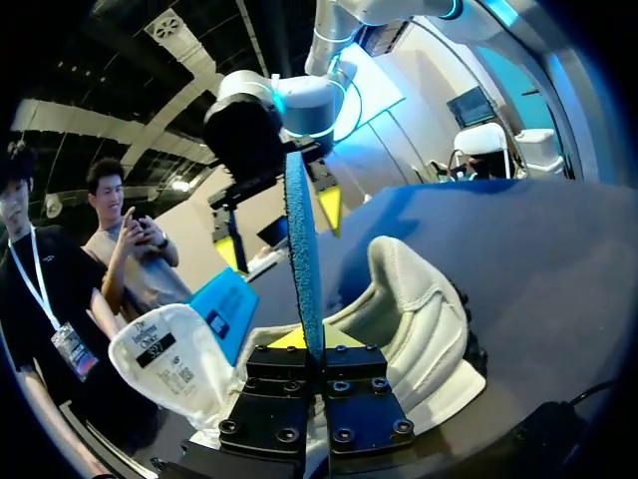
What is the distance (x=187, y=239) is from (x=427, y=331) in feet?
8.616

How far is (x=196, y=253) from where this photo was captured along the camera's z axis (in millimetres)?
2201

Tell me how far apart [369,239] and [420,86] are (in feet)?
7.486

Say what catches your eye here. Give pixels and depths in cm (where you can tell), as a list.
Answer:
- shoe (425, 309): 8.6 cm
- insole (304, 249)

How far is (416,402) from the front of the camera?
3.30 inches

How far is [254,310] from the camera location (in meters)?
0.552

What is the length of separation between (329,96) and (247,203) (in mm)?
2094

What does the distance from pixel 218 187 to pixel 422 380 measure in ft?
8.493

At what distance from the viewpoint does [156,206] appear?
4.515 metres

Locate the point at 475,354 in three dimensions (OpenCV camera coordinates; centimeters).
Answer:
(10.5, 7.4, 9.7)

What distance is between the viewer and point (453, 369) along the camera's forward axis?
0.089 meters

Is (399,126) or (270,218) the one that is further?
(270,218)

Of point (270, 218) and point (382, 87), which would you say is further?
point (270, 218)

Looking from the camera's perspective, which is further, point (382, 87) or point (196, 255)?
point (196, 255)

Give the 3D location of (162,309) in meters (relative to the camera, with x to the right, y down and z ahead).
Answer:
(-0.106, 0.045, 0.111)

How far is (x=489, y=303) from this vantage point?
0.141 m

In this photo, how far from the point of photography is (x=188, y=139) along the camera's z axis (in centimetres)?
367.9

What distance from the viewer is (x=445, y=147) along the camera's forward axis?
71.23 inches
